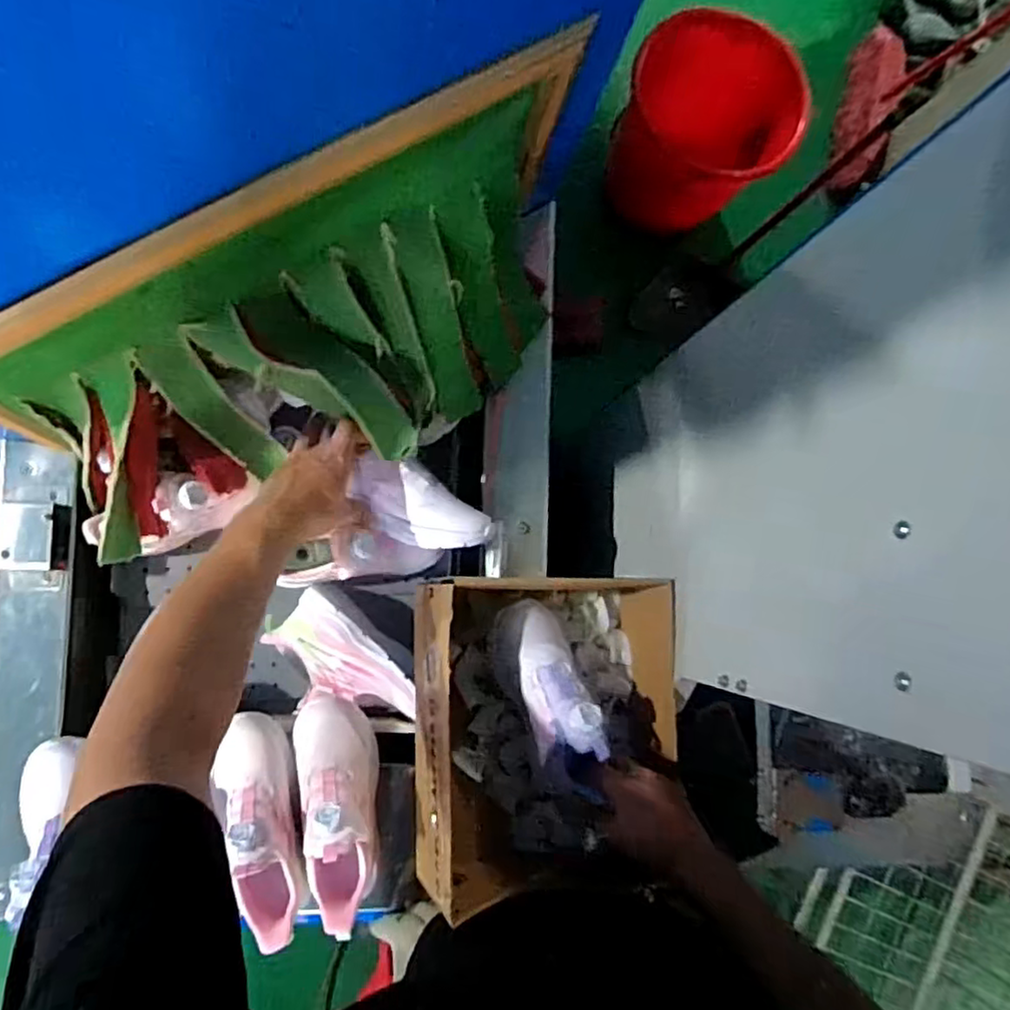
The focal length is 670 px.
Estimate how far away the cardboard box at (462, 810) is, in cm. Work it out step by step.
Edges: (458, 578), (458, 922)
Physical span across the line of sight ~ 36.3 cm
Apparent span = 922 - 578 = 344 px
Depth = focal length * physical span / apparent span = 670 * 36.3 / 344 = 70.7 cm
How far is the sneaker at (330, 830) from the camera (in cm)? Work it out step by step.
Edges: (327, 690), (349, 940)
Physical span across the line of sight ~ 25.0 cm
Apparent span = sqrt((349 - 327)**2 + (940 - 690)**2) = 251 px
Depth = focal length * physical span / apparent span = 670 * 25.0 / 251 = 66.7 cm
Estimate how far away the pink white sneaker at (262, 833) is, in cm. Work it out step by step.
Edges: (245, 712), (269, 955)
Physical span across the line of sight ~ 23.6 cm
Apparent span = sqrt((269 - 245)**2 + (955 - 712)**2) = 244 px
Depth = focal length * physical span / apparent span = 670 * 23.6 / 244 = 64.8 cm
